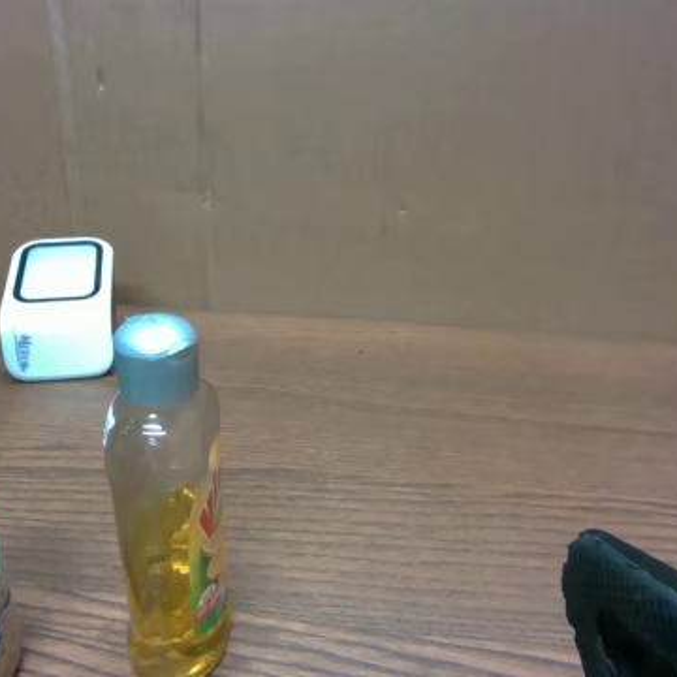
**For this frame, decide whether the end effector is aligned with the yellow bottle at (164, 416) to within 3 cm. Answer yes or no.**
no

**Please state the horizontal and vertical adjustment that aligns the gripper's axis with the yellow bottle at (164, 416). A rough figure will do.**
left by 4 cm; down by 5 cm

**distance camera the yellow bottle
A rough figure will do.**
22 cm

